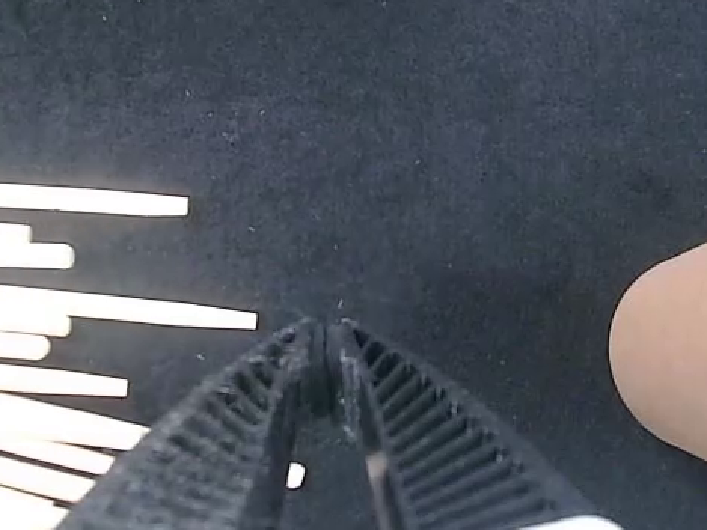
Is the spot at pixel x=299, y=134 more than 12 cm from where the picture was taken? (yes/no)
yes
Please tell me the depth of the spot at pixel x=534, y=261 as seen from the camera.
roughly 17.5 cm
whats closer to the camera the spot at pixel x=137, y=455 or the chopsticks at x=0, y=258
the spot at pixel x=137, y=455
What depth does the camera see the spot at pixel x=368, y=33 at?
roughly 18.1 cm
